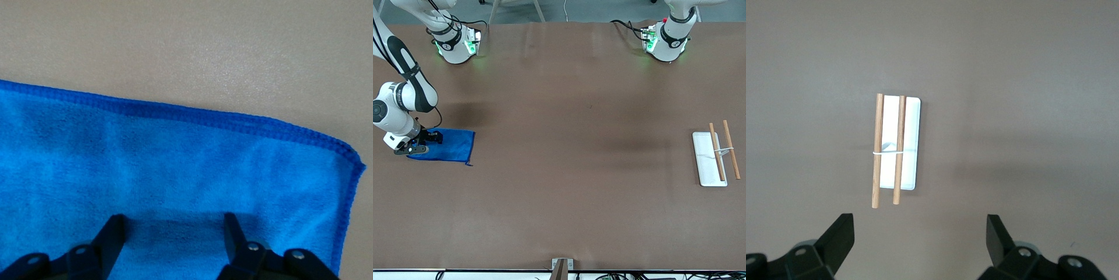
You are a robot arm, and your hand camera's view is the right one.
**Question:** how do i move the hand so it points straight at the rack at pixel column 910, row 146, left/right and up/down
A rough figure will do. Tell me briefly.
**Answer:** That's 51 mm left and 15 mm up.

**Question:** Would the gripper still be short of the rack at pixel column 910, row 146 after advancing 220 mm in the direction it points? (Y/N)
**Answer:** Y

